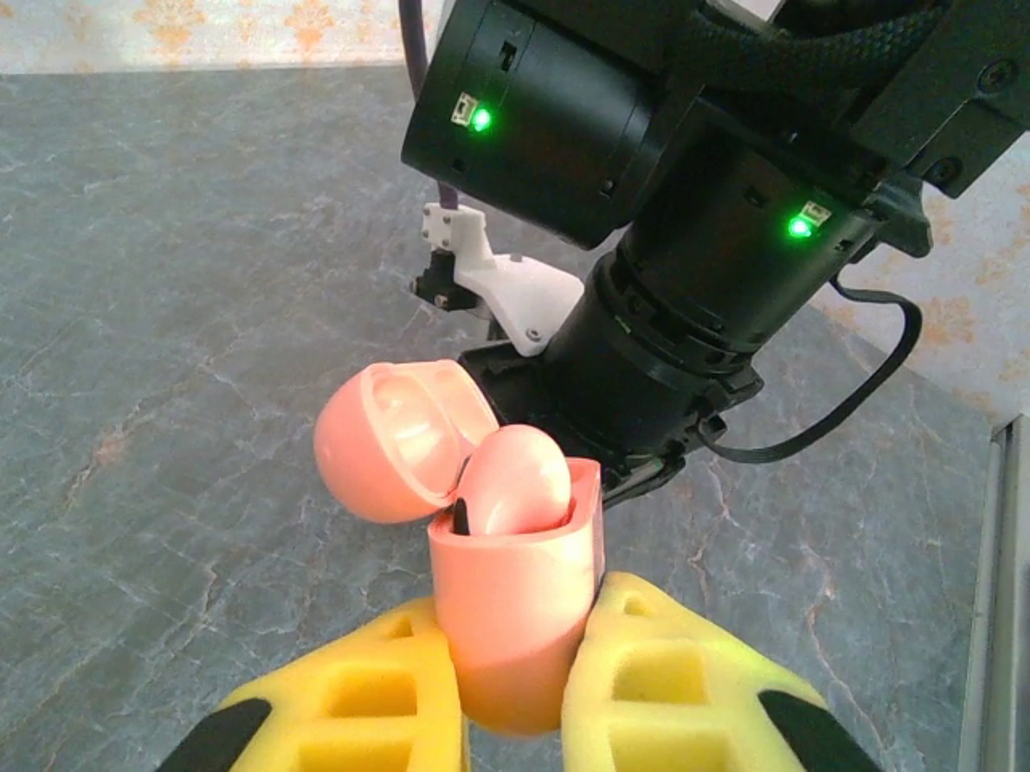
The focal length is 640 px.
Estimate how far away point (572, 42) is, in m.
0.144
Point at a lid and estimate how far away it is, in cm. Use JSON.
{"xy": [420, 422], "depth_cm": 9.0}
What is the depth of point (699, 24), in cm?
13.5
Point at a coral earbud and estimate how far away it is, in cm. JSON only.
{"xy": [512, 491], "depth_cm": 8.0}
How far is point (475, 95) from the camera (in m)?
0.146
